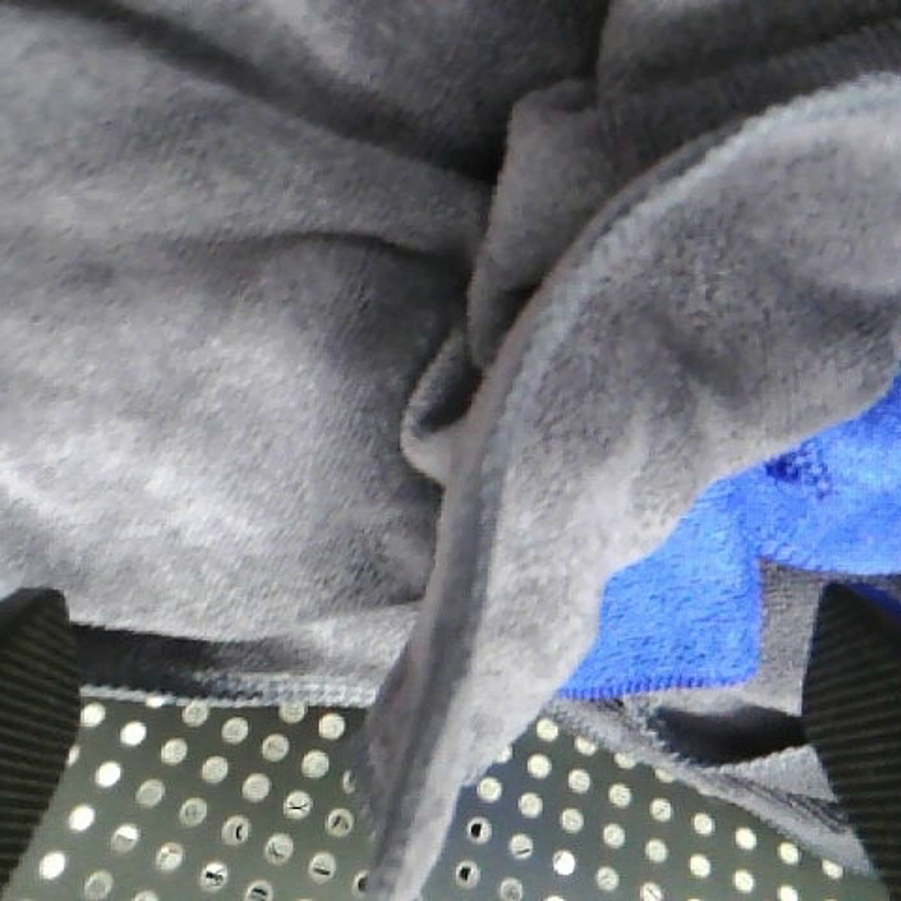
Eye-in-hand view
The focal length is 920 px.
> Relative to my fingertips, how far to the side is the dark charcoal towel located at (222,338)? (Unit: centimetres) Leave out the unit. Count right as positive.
-3
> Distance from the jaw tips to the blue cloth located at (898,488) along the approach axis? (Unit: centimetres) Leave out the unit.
4
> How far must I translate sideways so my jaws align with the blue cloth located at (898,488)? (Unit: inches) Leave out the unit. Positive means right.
+3
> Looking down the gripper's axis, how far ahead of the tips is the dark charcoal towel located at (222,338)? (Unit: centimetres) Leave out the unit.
4
